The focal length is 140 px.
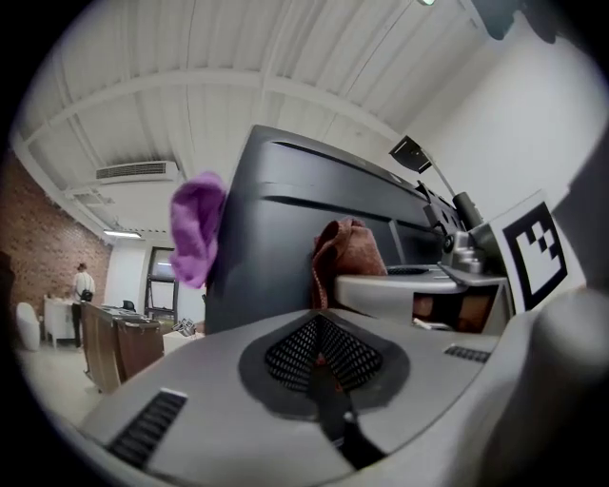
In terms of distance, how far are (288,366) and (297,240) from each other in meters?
0.132

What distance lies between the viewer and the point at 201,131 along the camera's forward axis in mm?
1095

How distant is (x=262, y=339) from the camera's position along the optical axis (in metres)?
0.067

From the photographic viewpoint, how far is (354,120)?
4.040 ft

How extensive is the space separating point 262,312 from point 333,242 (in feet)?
0.326

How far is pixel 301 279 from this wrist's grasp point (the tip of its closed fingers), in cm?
5.4

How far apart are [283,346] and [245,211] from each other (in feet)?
0.510

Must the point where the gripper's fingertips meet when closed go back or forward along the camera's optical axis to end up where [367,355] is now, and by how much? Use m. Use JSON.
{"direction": "back", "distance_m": 0.051}

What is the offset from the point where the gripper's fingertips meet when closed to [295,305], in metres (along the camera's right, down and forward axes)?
(-0.023, 0.016, 0.036)

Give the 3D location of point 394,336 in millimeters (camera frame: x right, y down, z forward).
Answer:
(45, 50, 61)

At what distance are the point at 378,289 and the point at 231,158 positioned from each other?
2.044m

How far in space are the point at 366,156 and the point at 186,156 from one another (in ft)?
7.650

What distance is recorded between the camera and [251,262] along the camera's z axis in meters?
0.149

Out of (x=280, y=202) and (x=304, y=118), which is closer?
(x=280, y=202)

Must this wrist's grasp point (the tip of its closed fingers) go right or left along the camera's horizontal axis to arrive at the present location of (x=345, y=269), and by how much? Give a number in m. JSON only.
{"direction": "right", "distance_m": 0.026}

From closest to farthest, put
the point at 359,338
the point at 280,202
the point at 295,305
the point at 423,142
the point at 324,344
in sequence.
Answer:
the point at 359,338, the point at 324,344, the point at 295,305, the point at 280,202, the point at 423,142

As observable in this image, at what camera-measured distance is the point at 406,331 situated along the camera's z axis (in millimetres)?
63

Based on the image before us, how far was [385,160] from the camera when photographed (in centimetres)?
144.6

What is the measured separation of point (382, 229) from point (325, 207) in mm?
118

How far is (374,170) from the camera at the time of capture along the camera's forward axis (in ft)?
1.158

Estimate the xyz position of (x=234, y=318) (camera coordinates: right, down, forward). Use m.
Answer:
(-0.074, 0.075, 0.122)

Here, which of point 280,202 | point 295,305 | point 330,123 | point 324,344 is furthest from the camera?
point 330,123

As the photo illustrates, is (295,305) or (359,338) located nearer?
(359,338)

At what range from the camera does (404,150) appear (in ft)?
1.605

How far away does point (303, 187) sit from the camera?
21.1 cm

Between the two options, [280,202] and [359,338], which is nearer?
[359,338]

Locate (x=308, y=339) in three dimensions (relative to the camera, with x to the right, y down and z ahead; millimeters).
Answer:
(-1, 70, 92)
